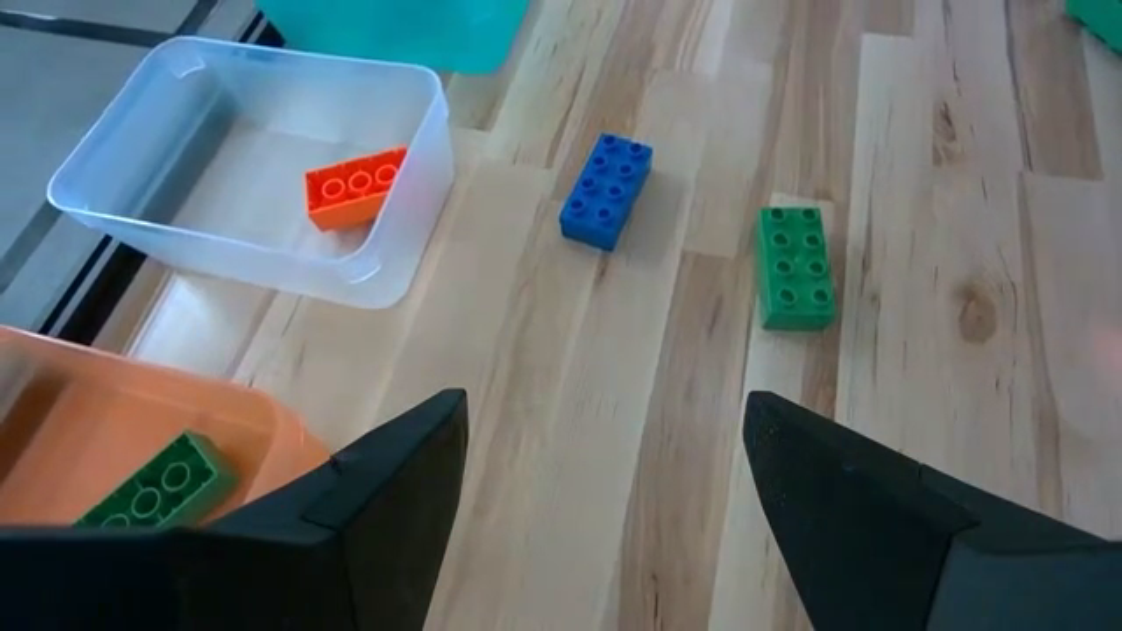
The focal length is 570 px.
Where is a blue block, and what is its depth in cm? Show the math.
Pixel: (617, 167)
Edge pixels: (578, 178), (632, 203)
Size in the image = sqrt((632 - 578)^2 + (203 - 178)^2) = 60 px
Actual size ≈ 3.3 cm
Depth = focal length * actual size / size in the image = 570 * 3.3 / 60 = 31.4 cm
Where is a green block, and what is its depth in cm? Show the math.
Pixel: (793, 262)
Edge pixels: (791, 209), (799, 330)
Size in the image = sqrt((799 - 791)^2 + (330 - 209)^2) = 121 px
Actual size ≈ 6.4 cm
Depth = focal length * actual size / size in the image = 570 * 6.4 / 121 = 30.1 cm
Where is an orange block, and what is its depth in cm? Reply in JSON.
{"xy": [347, 184], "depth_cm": 33.3}
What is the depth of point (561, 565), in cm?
25.2
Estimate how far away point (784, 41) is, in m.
0.374
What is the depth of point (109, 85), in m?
1.666
